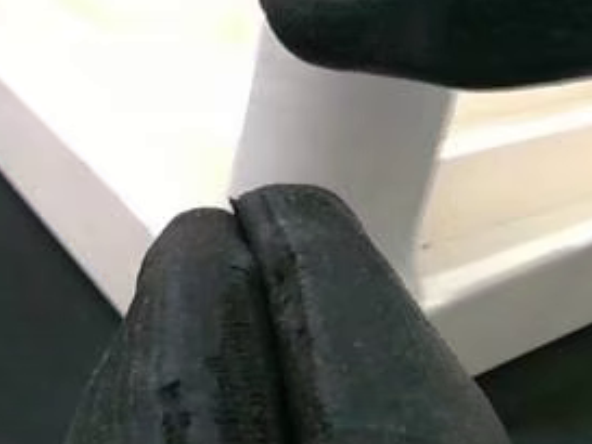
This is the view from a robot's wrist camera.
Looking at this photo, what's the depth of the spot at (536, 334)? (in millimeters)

About 267 millimeters from the camera.

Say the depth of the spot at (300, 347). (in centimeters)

Somewhere near 6.7 centimeters.

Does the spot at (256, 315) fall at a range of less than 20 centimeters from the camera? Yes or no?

yes

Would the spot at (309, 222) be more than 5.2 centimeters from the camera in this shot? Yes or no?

yes

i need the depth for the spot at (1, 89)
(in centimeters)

Maybe 27.3 centimeters.

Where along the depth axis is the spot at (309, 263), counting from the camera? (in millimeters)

About 75 millimeters.

